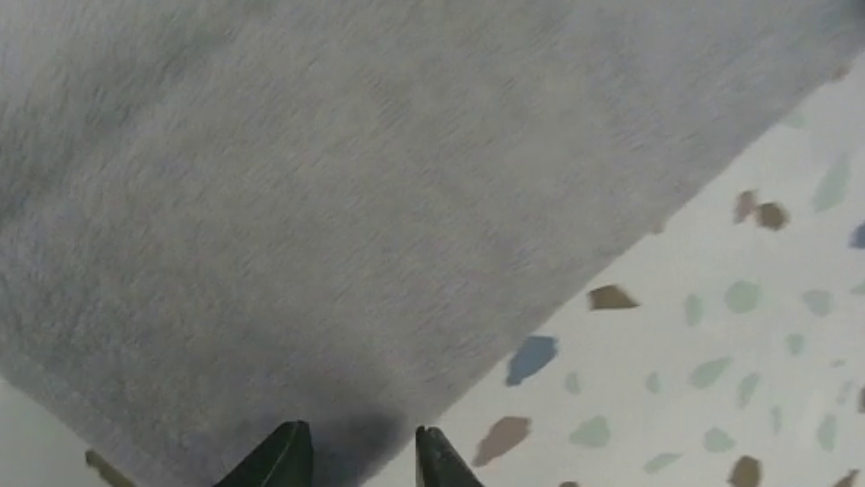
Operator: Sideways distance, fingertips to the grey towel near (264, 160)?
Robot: 21 millimetres to the left
